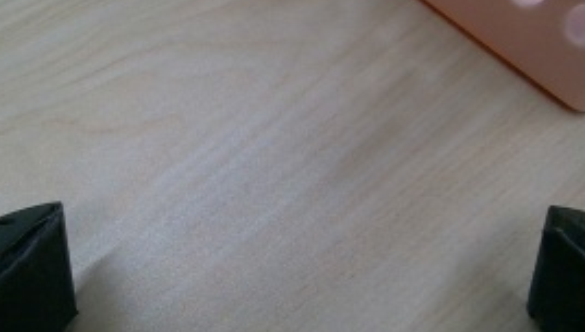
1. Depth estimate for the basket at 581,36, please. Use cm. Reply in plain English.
The basket at 581,36 sits 11 cm from the camera.
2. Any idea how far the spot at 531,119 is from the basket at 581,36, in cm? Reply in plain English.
The 3D distance between the spot at 531,119 and the basket at 581,36 comes to 2 cm.
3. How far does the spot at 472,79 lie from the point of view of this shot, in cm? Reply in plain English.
The spot at 472,79 has a depth from the camera of 13 cm.
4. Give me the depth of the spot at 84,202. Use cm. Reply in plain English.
The spot at 84,202 lies at roughly 11 cm from the camera.
